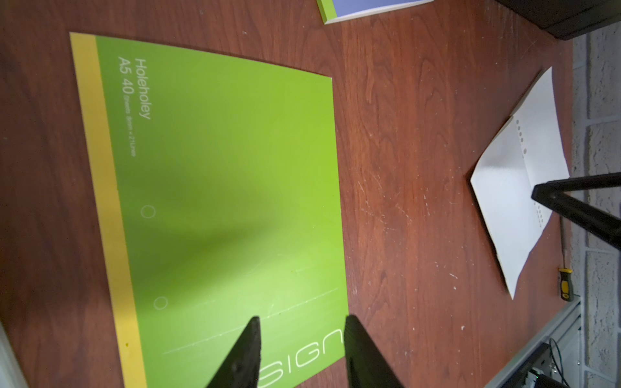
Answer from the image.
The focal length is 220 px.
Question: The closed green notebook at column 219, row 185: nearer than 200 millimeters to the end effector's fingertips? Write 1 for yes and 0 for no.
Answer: 1

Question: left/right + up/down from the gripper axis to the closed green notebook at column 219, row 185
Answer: left by 55 millimeters; up by 33 millimeters

